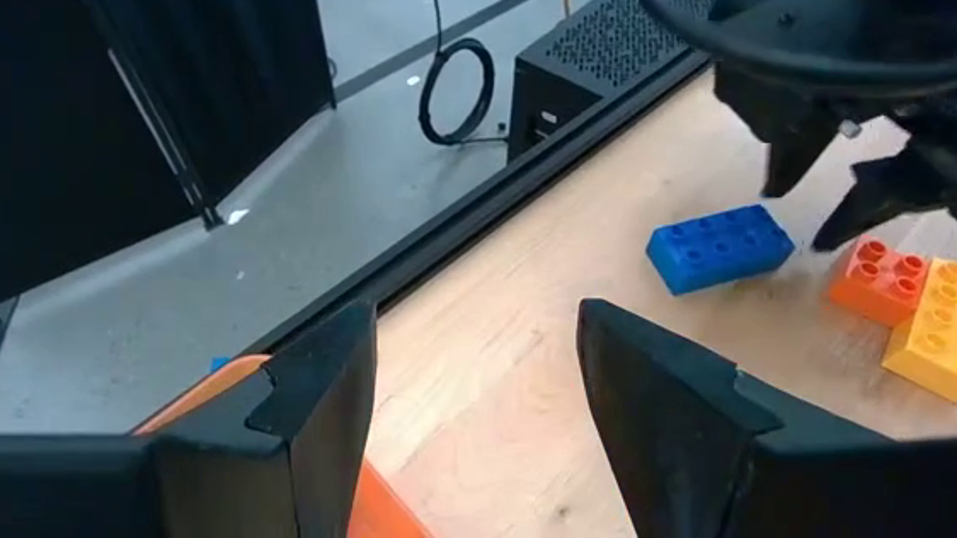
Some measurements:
> How far should the hand move laterally to line up with the glossy blue studded brick at x=724, y=247, in cm?
I'd say 14.2 centimetres to the right.
> How far should the hand move laterally to line up with the orange brick at x=881, y=274, in cm?
I'd say 21.3 centimetres to the right.
> How far should the hand move laterally to line up with the orange tray at x=380, y=511, in cm?
I'd say 2.6 centimetres to the left.
> How far should the hand move laterally to line up with the yellow brick at x=925, y=349, in cm?
I'd say 21.2 centimetres to the right.
> In the camera's picture, would you move the gripper up or down to point at the yellow brick at x=925, y=349?
In the picture, down.
